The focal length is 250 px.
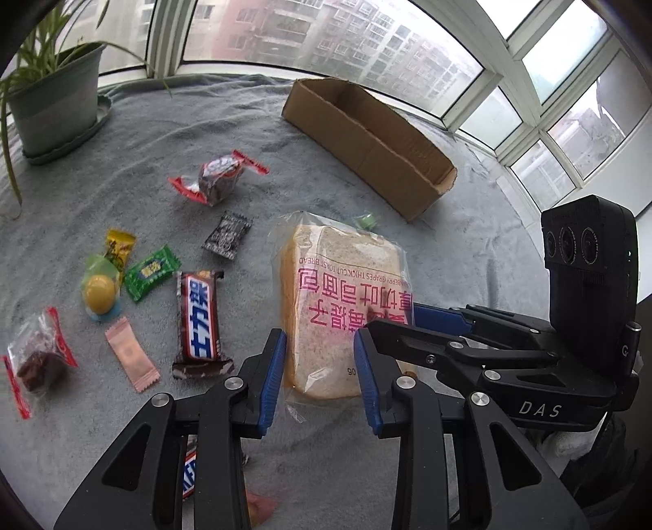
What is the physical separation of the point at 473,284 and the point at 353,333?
0.283 meters

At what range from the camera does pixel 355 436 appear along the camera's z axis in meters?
0.160

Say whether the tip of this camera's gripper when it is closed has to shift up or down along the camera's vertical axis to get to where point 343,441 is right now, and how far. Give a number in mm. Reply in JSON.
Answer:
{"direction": "down", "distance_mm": 93}

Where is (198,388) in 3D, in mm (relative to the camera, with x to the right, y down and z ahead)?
(-80, 77, 137)

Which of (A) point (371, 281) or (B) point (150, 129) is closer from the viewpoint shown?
(A) point (371, 281)

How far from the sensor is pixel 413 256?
282mm

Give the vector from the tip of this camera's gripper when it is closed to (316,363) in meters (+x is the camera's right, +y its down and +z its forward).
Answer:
(-0.002, 0.009, -0.019)

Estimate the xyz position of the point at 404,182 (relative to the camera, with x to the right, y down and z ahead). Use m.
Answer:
(0.100, -0.106, 0.276)

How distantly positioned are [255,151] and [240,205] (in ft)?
0.286

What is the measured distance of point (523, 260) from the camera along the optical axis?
492 mm

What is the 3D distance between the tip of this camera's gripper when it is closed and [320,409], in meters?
0.073

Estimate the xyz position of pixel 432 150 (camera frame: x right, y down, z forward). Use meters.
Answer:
(0.194, -0.208, 0.368)

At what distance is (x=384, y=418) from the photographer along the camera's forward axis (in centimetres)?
6.5

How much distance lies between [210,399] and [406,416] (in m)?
0.060

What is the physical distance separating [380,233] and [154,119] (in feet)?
1.054

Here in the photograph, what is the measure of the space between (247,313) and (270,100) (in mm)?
341

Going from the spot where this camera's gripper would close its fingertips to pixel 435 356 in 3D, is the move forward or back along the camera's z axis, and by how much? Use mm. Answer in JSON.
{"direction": "back", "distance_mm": 36}

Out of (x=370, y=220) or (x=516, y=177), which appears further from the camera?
(x=516, y=177)

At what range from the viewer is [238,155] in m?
0.224

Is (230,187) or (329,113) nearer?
(230,187)

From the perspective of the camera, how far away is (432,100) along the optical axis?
60.9 cm

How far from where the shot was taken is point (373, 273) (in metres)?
0.141

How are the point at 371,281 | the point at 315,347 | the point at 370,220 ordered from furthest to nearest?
the point at 370,220
the point at 371,281
the point at 315,347

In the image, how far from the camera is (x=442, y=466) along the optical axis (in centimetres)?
4.1

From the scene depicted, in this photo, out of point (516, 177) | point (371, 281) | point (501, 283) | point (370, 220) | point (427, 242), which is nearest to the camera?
point (371, 281)

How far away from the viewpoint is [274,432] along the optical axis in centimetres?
14.2

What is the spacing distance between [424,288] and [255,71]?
465mm
